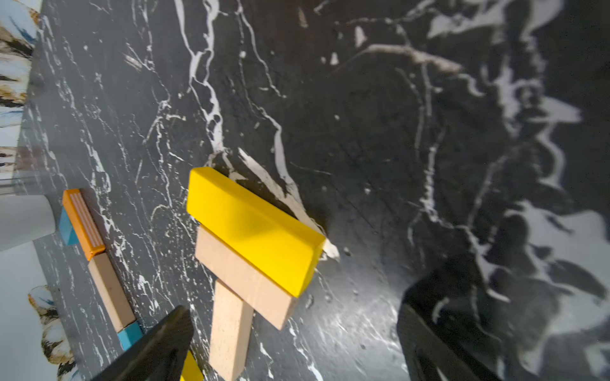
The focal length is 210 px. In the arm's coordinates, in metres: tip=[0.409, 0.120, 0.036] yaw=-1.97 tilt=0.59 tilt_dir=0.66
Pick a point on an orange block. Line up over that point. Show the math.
Orange block: at (90, 238)
Where the gripper would land: (320, 284)
Offset right in the picture ~ -0.307 m
Offset up in the picture ~ -0.035 m (measured in the arm's xy plane; from this camera angle, the point appears above the landing spot)
Picture right, in the arm's axes = (cos(yaw), sin(yaw)) = (cos(-1.97), sin(-1.97)) = (-0.389, -0.921)
Picture up, in the arm's axes = (-sin(yaw), cos(yaw)) = (0.921, -0.389)
Move = offset right * picture right + offset up * picture up = -0.307 * (-0.389, -0.921) + (-0.035) * (0.921, -0.389) = (0.087, 0.296) m
New position = tip + move = (0.409, 0.120) + (0.087, 0.296) = (0.496, 0.416) m
Length of the move = sqrt(0.087**2 + 0.296**2) = 0.309 m
Lined up to begin with (within 0.02 m)? 0.309 >= 0.02, so no
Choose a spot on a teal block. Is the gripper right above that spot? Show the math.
Teal block: at (130, 335)
Where the gripper would land: (320, 284)
Offset right in the picture ~ -0.236 m
Offset up in the picture ~ -0.134 m
Picture right, in the arm's axes = (cos(yaw), sin(yaw)) = (cos(-1.97), sin(-1.97)) = (-0.389, -0.921)
Picture up, in the arm's axes = (-sin(yaw), cos(yaw)) = (0.921, -0.389)
Move = offset right * picture right + offset up * picture up = -0.236 * (-0.389, -0.921) + (-0.134) * (0.921, -0.389) = (-0.032, 0.269) m
New position = tip + move = (0.409, 0.120) + (-0.032, 0.269) = (0.377, 0.389) m
Length of the move = sqrt((-0.032)**2 + 0.269**2) = 0.271 m
Lined up (within 0.02 m)? 0.271 >= 0.02, so no
